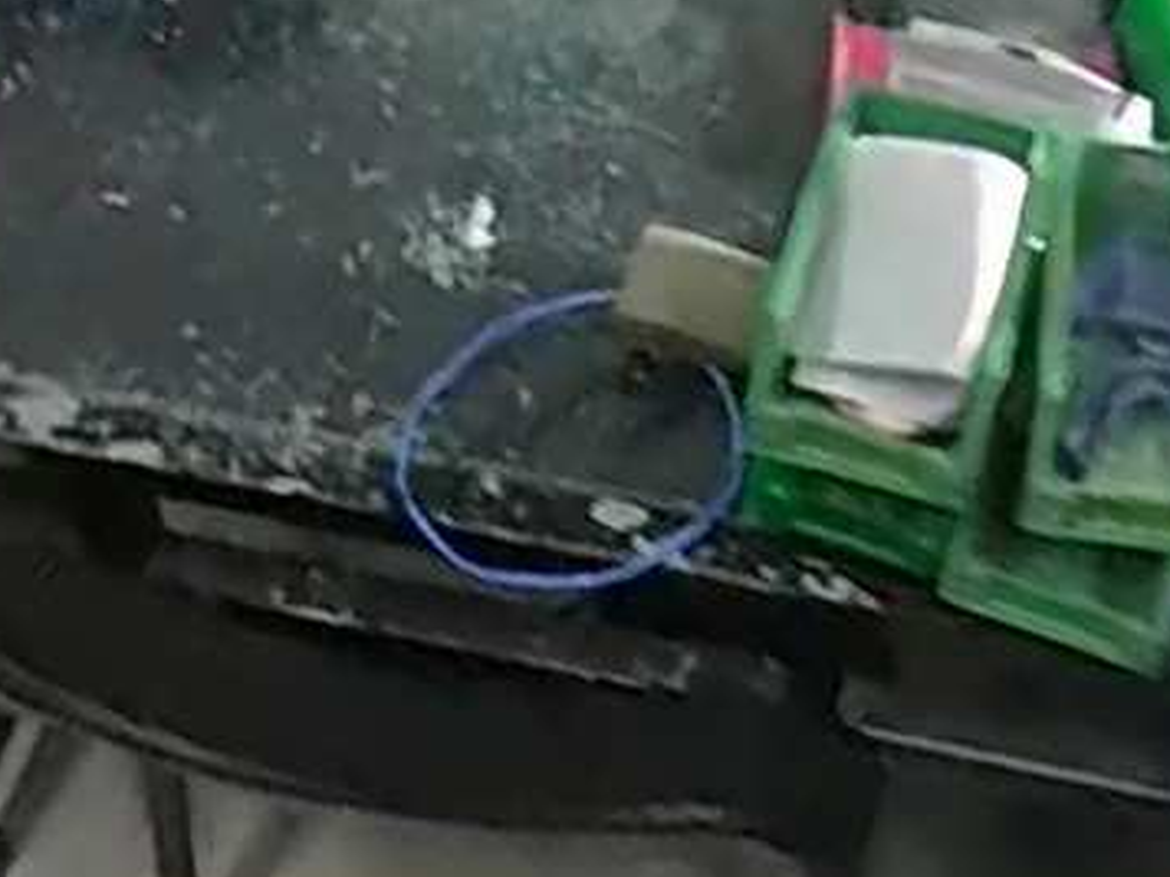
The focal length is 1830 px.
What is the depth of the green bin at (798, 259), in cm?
83.6
